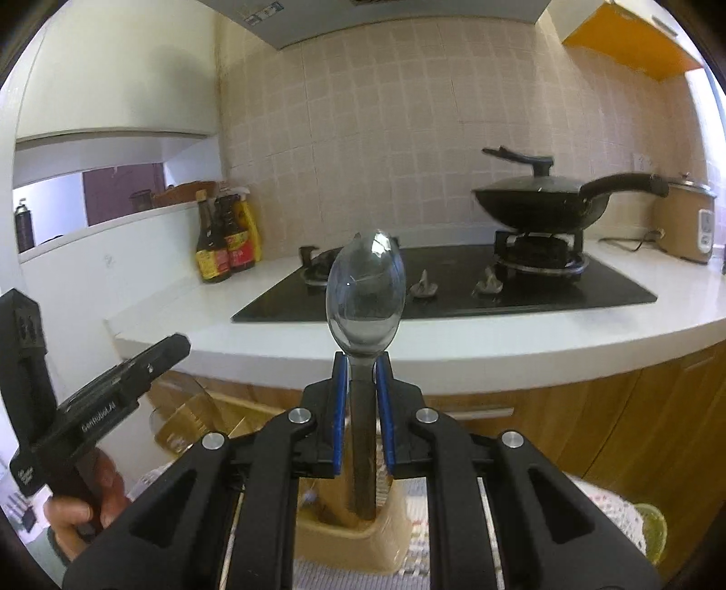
Tell me the depth offset from the metal spoon near (365, 302) to the surface at (497, 114).
Roughly 20.5 inches
Tell me the depth offset from the surface at (478, 373) to the surface at (126, 299).
Roughly 9.0 inches
Tell me the depth offset from the surface at (210, 417) to the surface at (281, 287).
Roughly 14.8 inches
Tell me the depth offset from the surface at (453, 95) to the surface at (154, 190).
Roughly 12.2 inches
Judging from the image, how far is the metal spoon near (365, 302) from the surface at (453, 95)?
Roughly 33.0 inches
